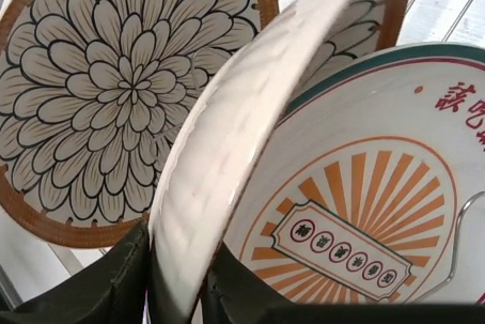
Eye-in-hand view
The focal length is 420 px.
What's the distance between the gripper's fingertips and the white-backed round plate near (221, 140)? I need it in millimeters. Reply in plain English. About 64mm straight-line.
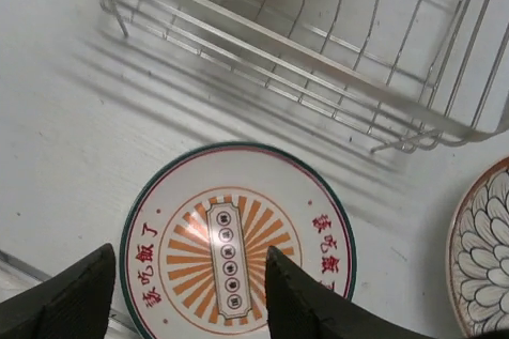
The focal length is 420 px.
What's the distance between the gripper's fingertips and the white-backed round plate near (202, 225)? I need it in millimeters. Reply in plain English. About 179mm straight-line.
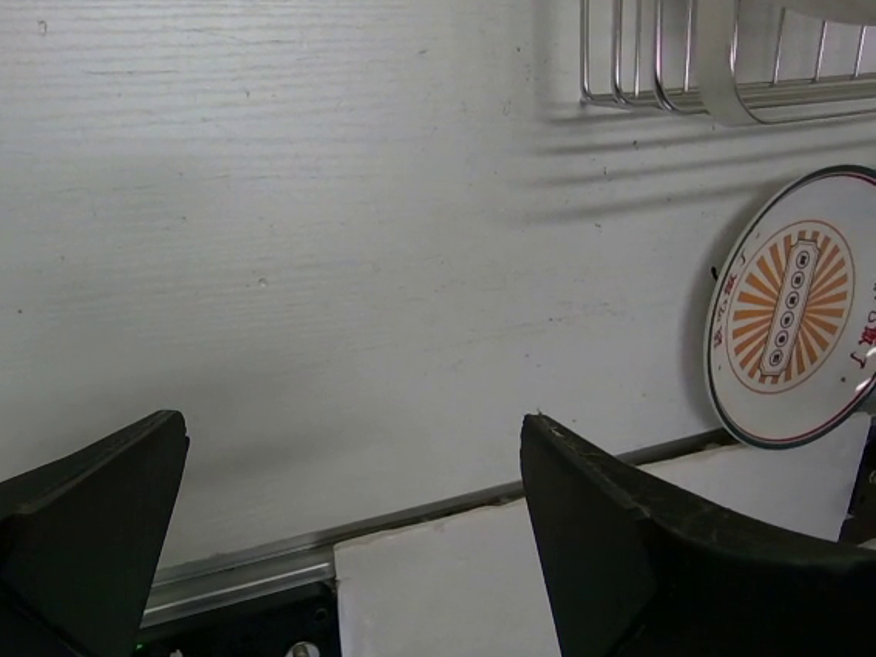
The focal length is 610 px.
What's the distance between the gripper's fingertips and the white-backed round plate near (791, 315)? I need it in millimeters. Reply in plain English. About 364mm straight-line.
